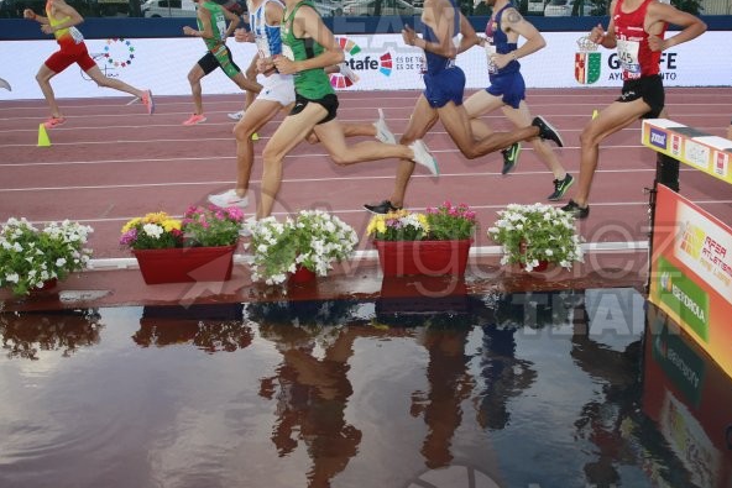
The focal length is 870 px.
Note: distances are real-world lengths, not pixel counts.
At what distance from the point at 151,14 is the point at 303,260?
29.4 metres

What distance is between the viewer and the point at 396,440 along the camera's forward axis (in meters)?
4.42

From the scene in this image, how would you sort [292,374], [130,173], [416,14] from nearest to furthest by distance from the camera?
[292,374], [130,173], [416,14]

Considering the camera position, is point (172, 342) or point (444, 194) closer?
point (172, 342)

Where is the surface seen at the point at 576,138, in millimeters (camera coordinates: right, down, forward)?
(3422, -1708, 14022)

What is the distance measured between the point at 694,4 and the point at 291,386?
25.6 m

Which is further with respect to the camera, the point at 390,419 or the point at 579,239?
the point at 579,239

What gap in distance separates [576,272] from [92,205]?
5736mm

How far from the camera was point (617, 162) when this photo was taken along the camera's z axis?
11.6 meters

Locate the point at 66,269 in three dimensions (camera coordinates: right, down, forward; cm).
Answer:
(-228, 20, 690)

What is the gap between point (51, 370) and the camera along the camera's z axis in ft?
18.3

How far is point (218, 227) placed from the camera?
22.8ft

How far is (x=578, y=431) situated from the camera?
4403 mm

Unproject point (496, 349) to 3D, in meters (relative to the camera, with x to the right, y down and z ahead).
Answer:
(0.84, 0.68, 5.59)

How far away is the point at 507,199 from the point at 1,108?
45.5 feet

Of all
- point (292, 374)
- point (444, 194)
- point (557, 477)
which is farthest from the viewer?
point (444, 194)

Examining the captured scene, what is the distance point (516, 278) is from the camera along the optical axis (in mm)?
6952

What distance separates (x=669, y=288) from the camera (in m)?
5.90

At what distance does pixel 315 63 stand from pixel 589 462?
14.2ft

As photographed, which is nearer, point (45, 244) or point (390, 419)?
point (390, 419)

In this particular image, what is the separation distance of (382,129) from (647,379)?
3.94 meters

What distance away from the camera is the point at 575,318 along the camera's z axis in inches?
240

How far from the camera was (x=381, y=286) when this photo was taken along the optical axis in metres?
6.92
